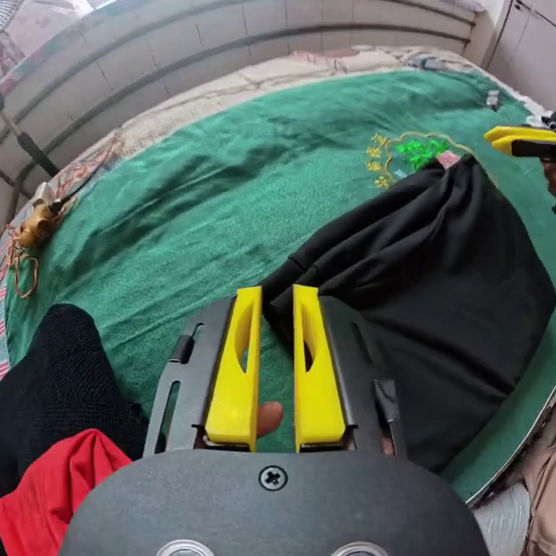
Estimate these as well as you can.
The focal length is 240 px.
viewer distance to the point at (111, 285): 33 cm
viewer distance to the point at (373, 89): 44 cm
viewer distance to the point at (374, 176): 37 cm
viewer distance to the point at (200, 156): 38 cm
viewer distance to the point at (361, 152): 39 cm
